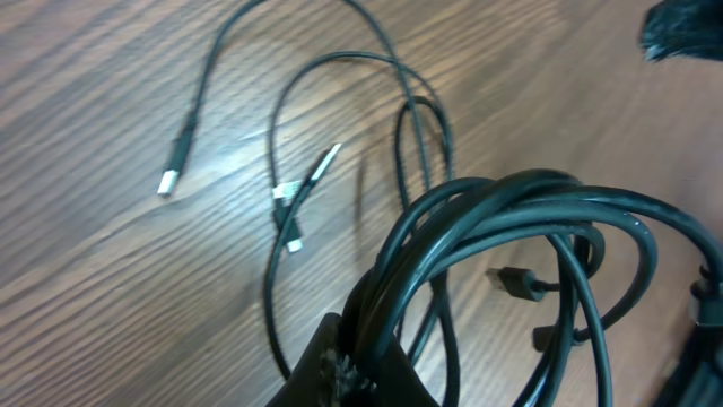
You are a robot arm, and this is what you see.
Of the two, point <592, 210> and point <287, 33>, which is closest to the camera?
Point <592, 210> is nearer the lens.
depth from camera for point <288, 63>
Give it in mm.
That's 239 mm.
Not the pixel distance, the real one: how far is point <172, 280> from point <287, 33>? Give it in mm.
That's roughly 169 mm.
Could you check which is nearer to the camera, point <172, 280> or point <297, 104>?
Point <172, 280> is the nearer one.
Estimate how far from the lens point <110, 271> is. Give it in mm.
Estimated at 191 mm.
